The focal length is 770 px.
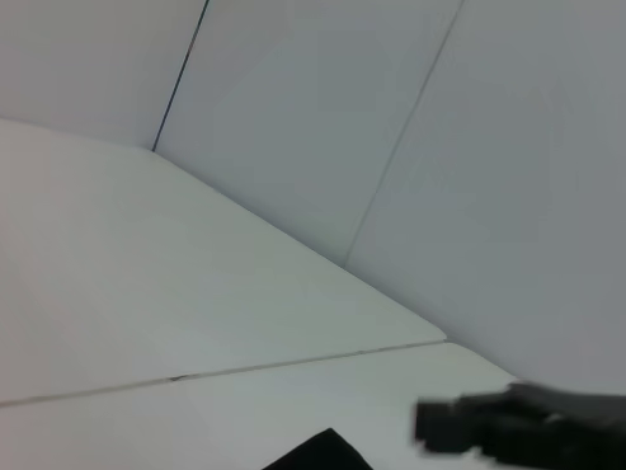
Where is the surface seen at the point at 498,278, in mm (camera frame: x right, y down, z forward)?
(220, 53, 931)

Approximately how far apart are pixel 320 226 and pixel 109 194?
0.31 meters

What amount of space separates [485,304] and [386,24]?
0.40 metres

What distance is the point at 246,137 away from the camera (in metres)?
1.16

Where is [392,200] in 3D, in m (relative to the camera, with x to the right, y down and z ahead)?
(0.105, -0.046, 1.023)

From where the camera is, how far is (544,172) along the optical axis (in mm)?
912

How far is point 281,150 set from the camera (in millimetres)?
1130

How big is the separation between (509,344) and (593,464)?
522mm

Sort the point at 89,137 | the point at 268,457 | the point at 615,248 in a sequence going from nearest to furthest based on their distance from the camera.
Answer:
the point at 268,457
the point at 615,248
the point at 89,137

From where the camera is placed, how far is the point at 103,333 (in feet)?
1.80

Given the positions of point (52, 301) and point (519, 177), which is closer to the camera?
point (52, 301)

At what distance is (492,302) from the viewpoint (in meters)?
0.93

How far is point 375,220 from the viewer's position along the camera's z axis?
40.78 inches

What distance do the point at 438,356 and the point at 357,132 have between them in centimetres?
36.1

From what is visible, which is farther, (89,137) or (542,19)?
(89,137)

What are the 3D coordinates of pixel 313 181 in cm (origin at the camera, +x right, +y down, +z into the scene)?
(0.0, -7.6, 109.6)

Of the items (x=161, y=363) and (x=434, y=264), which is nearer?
(x=161, y=363)

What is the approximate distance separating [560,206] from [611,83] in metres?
0.14

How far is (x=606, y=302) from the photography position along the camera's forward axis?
0.86 m

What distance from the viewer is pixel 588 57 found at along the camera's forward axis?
897mm

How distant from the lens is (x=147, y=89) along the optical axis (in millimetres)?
1194

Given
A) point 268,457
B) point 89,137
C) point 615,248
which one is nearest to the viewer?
point 268,457

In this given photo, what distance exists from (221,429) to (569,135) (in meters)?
0.59
